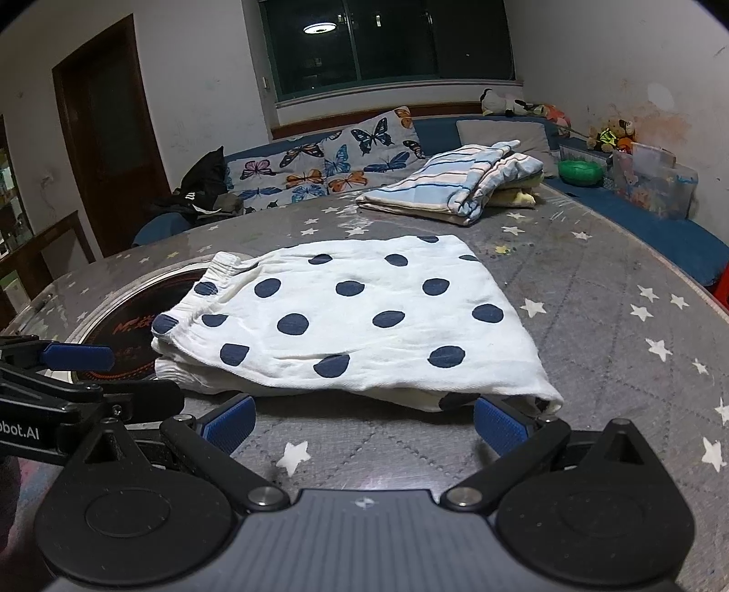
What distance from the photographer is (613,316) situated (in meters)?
0.218

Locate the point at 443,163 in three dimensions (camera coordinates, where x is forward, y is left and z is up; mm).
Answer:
(459, -119, 226)

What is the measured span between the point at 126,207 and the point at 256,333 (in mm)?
2853

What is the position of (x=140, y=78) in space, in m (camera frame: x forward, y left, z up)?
(1.514, 1.548, 1.643)

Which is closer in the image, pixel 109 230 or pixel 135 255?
pixel 135 255

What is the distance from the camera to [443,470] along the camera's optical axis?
0.505ft

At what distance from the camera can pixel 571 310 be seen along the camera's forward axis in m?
0.234

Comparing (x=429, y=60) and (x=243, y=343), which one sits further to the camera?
(x=429, y=60)

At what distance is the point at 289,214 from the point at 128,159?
245.3cm

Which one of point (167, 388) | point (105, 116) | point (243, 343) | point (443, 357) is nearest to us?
point (167, 388)

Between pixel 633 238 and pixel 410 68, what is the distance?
109.86 inches

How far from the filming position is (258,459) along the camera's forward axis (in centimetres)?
17.4

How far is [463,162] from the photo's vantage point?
0.430 meters

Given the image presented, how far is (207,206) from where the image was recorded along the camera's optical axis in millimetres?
1577

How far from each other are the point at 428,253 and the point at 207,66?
2.295 m

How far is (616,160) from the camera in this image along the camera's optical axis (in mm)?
1231

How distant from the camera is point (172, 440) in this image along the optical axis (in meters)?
0.073

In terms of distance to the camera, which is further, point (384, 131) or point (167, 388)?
point (384, 131)

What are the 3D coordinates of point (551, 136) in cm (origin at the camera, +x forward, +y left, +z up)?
(176.7, -124.3, 118.3)

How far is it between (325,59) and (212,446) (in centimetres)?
301.9

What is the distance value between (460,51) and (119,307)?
3.123 m

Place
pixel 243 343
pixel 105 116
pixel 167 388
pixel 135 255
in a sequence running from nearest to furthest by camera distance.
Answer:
pixel 167 388 < pixel 243 343 < pixel 135 255 < pixel 105 116

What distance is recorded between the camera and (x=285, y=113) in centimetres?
226.4
